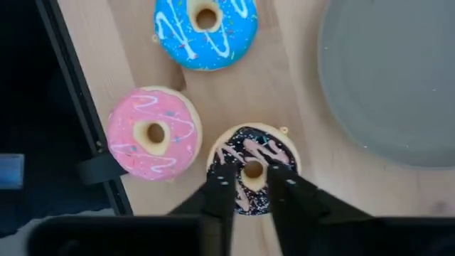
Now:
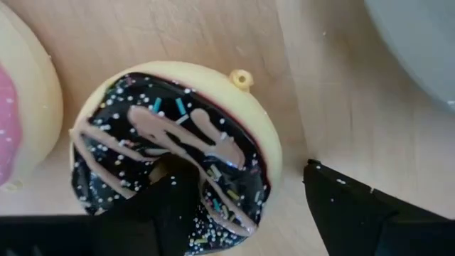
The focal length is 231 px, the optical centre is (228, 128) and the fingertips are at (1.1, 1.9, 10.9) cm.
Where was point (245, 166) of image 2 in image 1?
[288, 163]
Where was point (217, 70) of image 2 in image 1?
[272, 127]
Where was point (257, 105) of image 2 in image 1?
[290, 140]
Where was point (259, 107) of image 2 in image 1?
[290, 144]
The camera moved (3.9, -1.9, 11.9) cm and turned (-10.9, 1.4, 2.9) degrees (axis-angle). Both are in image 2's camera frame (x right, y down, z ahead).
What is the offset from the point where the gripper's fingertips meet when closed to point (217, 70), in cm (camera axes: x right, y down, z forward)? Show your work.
Match in image 1: (272, 127)
Lens distortion: small
Corrected for the turn = (272, 127) rotated by (10.9, -1.4, -2.9) degrees = (266, 80)
Shift in x = 266 - 217 = 49 px
Pixels from centre = 266 - 228 = 38 px
Depth = (focal length * move right - pixels from centre * move ahead) / shift = (231 * 3.9 - 38 * 11.9) / 49 = (900.9 - 452.2) / 49 = 448.7 / 49 = 9.2 cm
Right of the camera = (x - centre x) * depth / focal length = (217 - 228) * 9.2 / 231 = -0.4 cm
Down from the camera = (y - centre y) * depth / focal length = (70 - 128) * 9.2 / 231 = -2.3 cm
Offset = (right, down, depth) - fingertips = (-0.4, -2.3, 9.2) - (1.1, 1.9, 10.9) = (-1.5, -4.2, -1.7) cm
Between the fingers? no
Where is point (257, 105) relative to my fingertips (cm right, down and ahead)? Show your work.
Match in image 1: (290, 140)
Lens distortion: small
Corrected for the turn = (290, 140) rotated by (10.9, -1.4, -2.9) degrees = (284, 93)
Shift in x = 284 - 257 = 27 px
Pixels from centre = 284 - 228 = 56 px
Depth = (focal length * move right - pixels from centre * move ahead) / shift = (231 * 3.9 - 56 * 11.9) / 27 = (900.9 - 666.4) / 27 = 234.5 / 27 = 8.7 cm
Right of the camera = (x - centre x) * depth / focal length = (257 - 228) * 8.7 / 231 = 1.1 cm
Down from the camera = (y - centre y) * depth / focal length = (105 - 128) * 8.7 / 231 = -0.9 cm
Offset = (right, down, depth) - fingertips = (1.1, -0.9, 8.7) - (1.1, 1.9, 10.9) = (0.0, -2.8, -2.2) cm
Between the fingers? no
